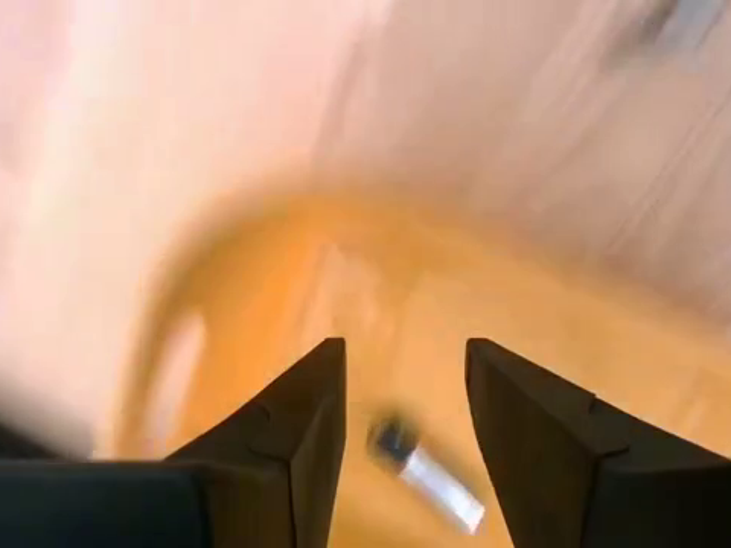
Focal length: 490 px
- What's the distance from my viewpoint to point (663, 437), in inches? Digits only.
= 2.6
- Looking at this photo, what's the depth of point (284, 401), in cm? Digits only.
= 7.4
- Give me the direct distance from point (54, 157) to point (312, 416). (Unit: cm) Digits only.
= 16.2
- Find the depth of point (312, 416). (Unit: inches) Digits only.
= 2.8
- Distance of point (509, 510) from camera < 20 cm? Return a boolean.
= True
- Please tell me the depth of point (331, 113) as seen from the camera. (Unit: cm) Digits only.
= 15.8
